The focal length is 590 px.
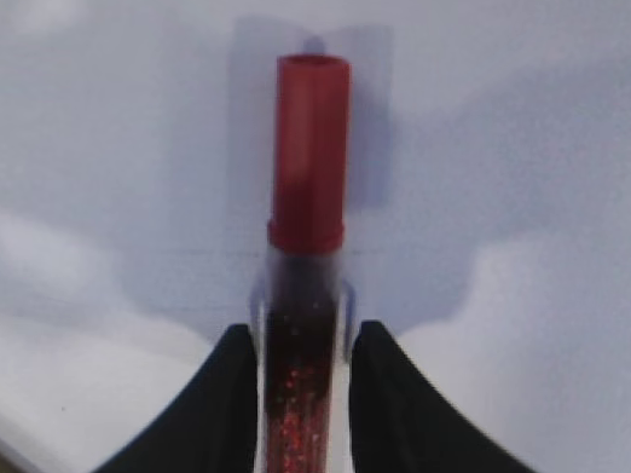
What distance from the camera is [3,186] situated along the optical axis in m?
0.11

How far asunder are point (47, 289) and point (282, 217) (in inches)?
2.22

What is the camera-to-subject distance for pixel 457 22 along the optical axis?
9.8 cm

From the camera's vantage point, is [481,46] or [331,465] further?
[331,465]

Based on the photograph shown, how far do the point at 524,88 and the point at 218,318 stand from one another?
75 mm

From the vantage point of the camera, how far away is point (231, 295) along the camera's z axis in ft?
0.40

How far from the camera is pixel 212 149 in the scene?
109 millimetres

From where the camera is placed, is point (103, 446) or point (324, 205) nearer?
point (324, 205)

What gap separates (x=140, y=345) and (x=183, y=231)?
1.19 inches

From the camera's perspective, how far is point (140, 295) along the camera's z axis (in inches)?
4.87

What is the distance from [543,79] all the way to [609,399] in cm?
7.5

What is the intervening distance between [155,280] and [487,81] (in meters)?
0.07

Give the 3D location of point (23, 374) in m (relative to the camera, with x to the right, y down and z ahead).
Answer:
(-0.065, 0.031, 0.134)

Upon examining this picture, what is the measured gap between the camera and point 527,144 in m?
0.11

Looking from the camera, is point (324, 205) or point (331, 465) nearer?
point (324, 205)

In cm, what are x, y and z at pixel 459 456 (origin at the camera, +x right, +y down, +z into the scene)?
(1.8, 2.7, 7.4)

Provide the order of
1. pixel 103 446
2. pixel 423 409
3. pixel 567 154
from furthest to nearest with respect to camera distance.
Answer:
pixel 103 446 → pixel 567 154 → pixel 423 409

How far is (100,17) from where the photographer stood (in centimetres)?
9.8

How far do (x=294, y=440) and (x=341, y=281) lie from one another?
3.4 cm

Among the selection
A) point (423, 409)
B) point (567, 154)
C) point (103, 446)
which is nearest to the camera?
point (423, 409)

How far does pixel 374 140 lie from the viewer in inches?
4.23

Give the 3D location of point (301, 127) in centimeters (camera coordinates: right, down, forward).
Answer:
(-0.2, -1.7, 9.3)

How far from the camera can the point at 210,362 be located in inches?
3.92
